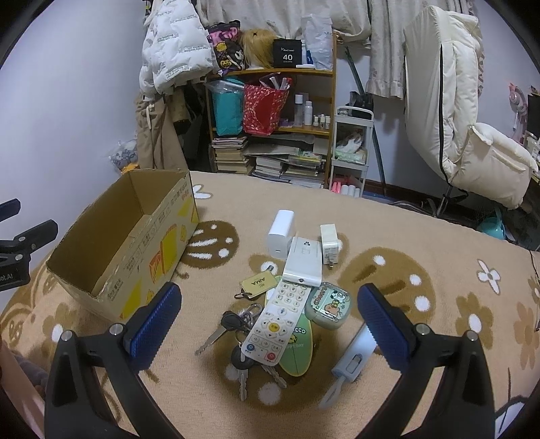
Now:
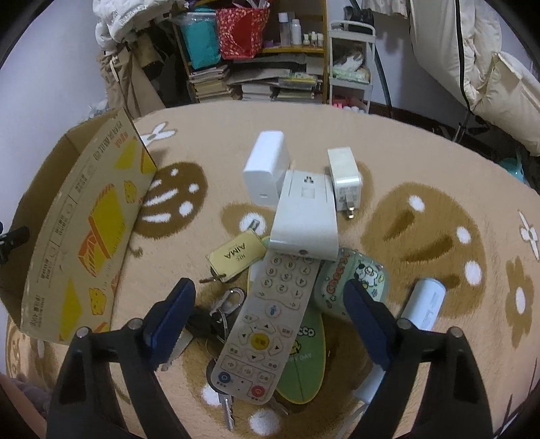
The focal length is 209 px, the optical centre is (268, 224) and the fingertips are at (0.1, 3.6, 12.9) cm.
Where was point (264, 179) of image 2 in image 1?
[280, 240]
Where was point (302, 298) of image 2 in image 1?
[299, 306]
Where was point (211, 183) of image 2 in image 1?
[242, 239]
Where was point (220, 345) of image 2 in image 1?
[247, 331]
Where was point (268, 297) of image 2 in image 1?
[279, 304]
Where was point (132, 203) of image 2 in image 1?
[183, 241]
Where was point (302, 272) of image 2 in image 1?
[300, 293]
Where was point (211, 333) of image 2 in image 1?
[240, 326]
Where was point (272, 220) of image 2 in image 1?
[283, 265]
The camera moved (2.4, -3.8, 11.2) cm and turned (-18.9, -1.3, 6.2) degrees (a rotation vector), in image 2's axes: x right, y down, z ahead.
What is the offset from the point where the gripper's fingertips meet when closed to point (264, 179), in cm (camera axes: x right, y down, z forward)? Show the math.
Match in image 1: (280, 240)
Lens distortion: small
With the camera's turn undone = (280, 240) rotated by (18.9, 1.3, -6.2) degrees = (283, 168)
Parallax in x = 283 − 264 = 19 px
Pixels from centre = 283 − 268 = 15 px
Depth = (focal length × move right − pixels from centre × move ahead) / parallax = (209 × 2.4 − 15 × 11.2) / 19 = (501.6 − 168) / 19 = 333.6 / 19 = 17.6 cm
Right of the camera = (x − centre x) × depth / focal length = (264 − 268) × 17.6 / 209 = -0.3 cm
Down from the camera = (y − centre y) × depth / focal length = (179 − 224) × 17.6 / 209 = -3.8 cm
From the fingertips = (right, down, depth) − fingertips = (-0.3, -3.8, 17.6) − (0.1, 3.6, 12.9) = (-0.4, -7.4, 4.7) cm
Would closing now pinch that exact spot? no
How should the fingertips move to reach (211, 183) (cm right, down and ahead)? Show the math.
Match in image 1: (242, 239)
Lens distortion: small
With the camera's turn undone = (242, 239) rotated by (18.9, 1.3, -6.2) degrees = (244, 172)
Parallax in x = 244 − 211 = 33 px
Pixels from centre = 244 − 268 = -24 px
Depth = (focal length × move right − pixels from centre × move ahead) / parallax = (209 × 2.4 − (-24) × 11.2) / 33 = (501.6 − (-268.8)) / 33 = 770.4 / 33 = 23.3 cm
Right of the camera ≈ -6.6 cm
Down from the camera ≈ -4.8 cm
From the fingertips = (right, down, depth) − fingertips = (-6.6, -4.8, 23.3) − (0.1, 3.6, 12.9) = (-6.7, -8.4, 10.4) cm
Would closing now pinch that exact spot? no
